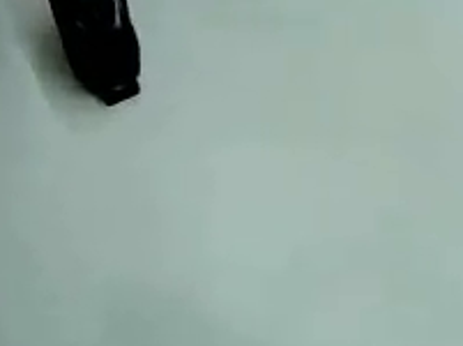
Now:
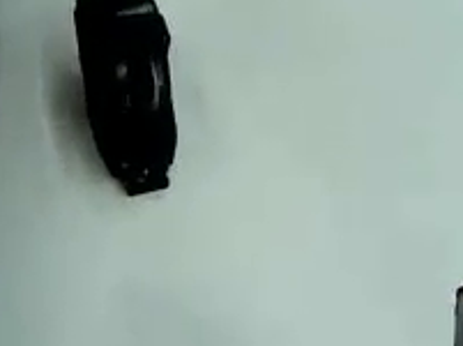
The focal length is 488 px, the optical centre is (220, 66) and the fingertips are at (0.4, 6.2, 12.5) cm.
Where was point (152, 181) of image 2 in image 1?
[125, 90]
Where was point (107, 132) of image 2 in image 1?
[81, 55]
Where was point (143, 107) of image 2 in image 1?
[107, 25]
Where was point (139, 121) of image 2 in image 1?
[105, 38]
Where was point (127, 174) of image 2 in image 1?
[102, 88]
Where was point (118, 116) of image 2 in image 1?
[87, 38]
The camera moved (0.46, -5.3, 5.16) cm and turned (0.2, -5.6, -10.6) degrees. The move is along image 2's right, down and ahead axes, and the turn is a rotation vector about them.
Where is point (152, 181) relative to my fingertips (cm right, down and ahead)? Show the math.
Match in image 1: (125, 90)
Lens distortion: small
Corrected for the turn = (125, 90) rotated by (-0.2, 5.6, 10.6) degrees = (171, 78)
Shift in y = 78 − 181 = -103 px
Pixels from centre = 78 − 66 = 12 px
Depth = (focal length × move down − pixels from centre × move ahead) / shift = (488 × (-5.3) − 12 × 5.16) / (-103) = (-2586.4 − 61.92) / (-103) = -2648.32 / (-103) = 25.7 cm
Right of the camera ≈ -3.7 cm
Down from the camera ≈ 6.3 cm
From the fingertips = (right, down, depth) − fingertips = (-3.7, 6.3, 25.7) − (0.4, 6.2, 12.5) = (-4.1, 0.1, 13.2) cm
If I closed now, would that point be between the fingertips? no
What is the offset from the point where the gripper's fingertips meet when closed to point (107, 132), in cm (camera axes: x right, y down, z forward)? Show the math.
Match in image 1: (81, 55)
Lens distortion: small
Corrected for the turn = (81, 55) rotated by (-0.2, 5.6, 10.6) degrees = (135, 36)
Shift in y = 36 − 132 = -96 px
Pixels from centre = 36 − 66 = -30 px
Depth = (focal length × move down − pixels from centre × move ahead) / shift = (488 × (-5.3) − (-30) × 5.16) / (-96) = (-2586.4 − (-154.8)) / (-96) = -2431.6 / (-96) = 25.3 cm
Right of the camera ≈ -6.1 cm
Down from the camera ≈ 3.5 cm
From the fingertips = (right, down, depth) − fingertips = (-6.1, 3.5, 25.3) − (0.4, 6.2, 12.5) = (-6.5, -2.7, 12.8) cm
If I closed now, would that point be between the fingertips? no
